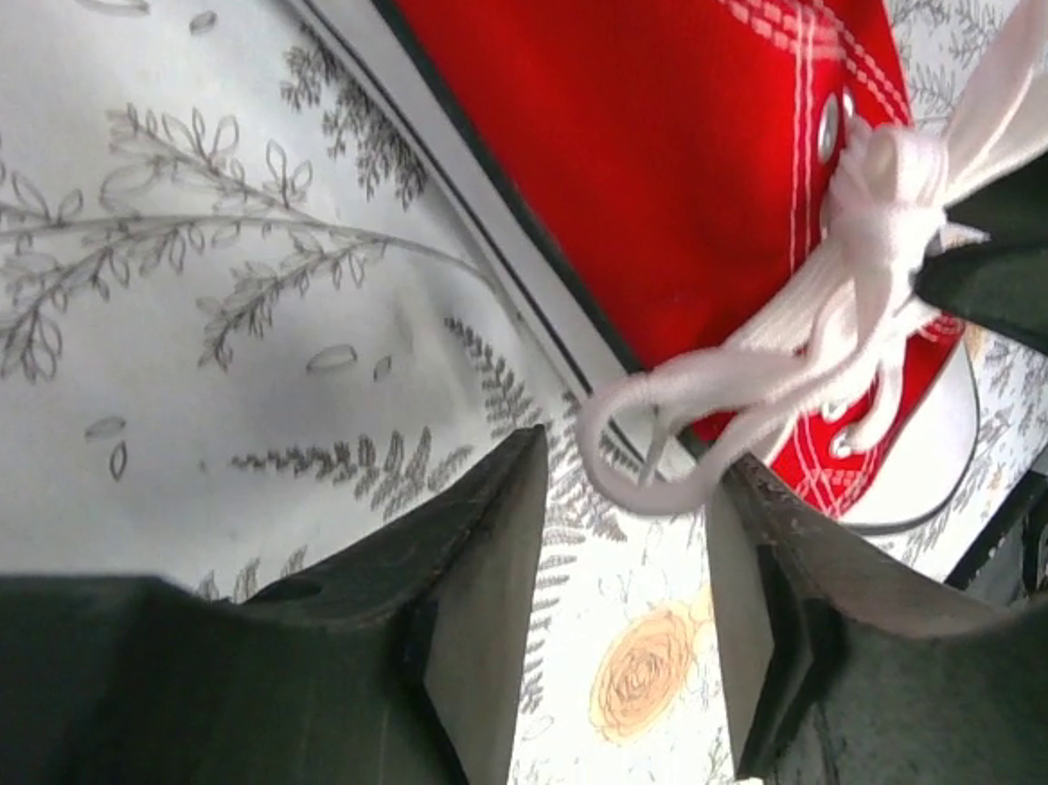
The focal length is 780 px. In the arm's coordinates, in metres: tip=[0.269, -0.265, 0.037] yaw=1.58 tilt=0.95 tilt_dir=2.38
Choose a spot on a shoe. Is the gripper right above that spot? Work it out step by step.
Shoe: at (633, 76)
Going straight down, the gripper lands at: (547, 427)
Offset right in the image ≈ -0.011 m (as if seen from straight overhead; perspective puts the point's pixel right of the landing spot)
Offset up in the image ≈ 0.067 m
Image right, in the arm's axes = (cos(yaw), sin(yaw)) = (cos(1.58), sin(1.58)) = (-0.009, 1.000)
Image up, in the arm's axes = (-sin(yaw), cos(yaw)) = (-1.000, -0.009)
Move = offset right * image right + offset up * image up = -0.011 * (-0.009, 1.000) + 0.067 * (-1.000, -0.009) = (-0.067, -0.012) m
Goal = tip + move = (0.269, -0.265) + (-0.067, -0.012) = (0.202, -0.277) m
Distance to move = sqrt((-0.067)^2 + (-0.012)^2) = 0.068 m
Lined up (within 0.02 m)? 0.068 >= 0.02, so no
